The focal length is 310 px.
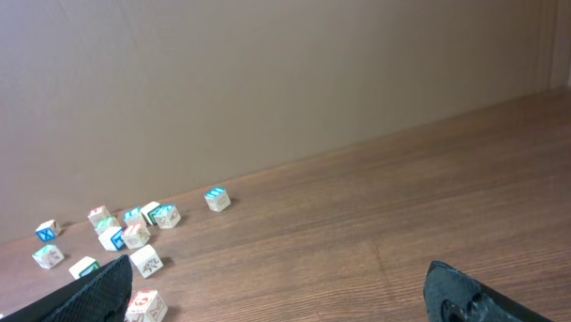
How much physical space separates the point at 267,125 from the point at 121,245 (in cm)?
34.5

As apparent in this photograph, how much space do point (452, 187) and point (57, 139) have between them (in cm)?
72.0

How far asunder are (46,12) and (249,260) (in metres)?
0.54

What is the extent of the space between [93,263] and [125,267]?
45.2 centimetres

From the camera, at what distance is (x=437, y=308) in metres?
0.09

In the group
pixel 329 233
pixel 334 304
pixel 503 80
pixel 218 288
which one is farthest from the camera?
pixel 503 80

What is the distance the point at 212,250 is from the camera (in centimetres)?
44.7

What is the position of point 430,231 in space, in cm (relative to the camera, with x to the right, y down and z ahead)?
(17.3, 8.4, 36.4)

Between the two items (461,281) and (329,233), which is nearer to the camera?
(461,281)

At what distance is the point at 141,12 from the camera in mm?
519

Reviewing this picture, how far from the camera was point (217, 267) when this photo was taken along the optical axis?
1.341ft

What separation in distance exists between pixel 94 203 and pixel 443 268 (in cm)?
74.7

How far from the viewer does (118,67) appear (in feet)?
1.81

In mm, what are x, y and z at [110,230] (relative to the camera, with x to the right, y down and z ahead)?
(-306, 121, 521)

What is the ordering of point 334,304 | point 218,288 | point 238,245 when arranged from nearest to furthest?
point 334,304 < point 218,288 < point 238,245

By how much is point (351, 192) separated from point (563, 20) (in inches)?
20.61

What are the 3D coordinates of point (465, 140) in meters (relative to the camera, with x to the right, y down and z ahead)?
(0.314, -0.036, 0.535)

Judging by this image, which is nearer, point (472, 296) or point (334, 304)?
point (472, 296)

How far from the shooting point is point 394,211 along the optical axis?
415 mm

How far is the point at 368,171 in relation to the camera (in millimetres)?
529

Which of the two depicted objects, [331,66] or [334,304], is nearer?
[334,304]

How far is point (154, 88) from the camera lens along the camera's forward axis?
0.57m

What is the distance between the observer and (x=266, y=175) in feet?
2.06
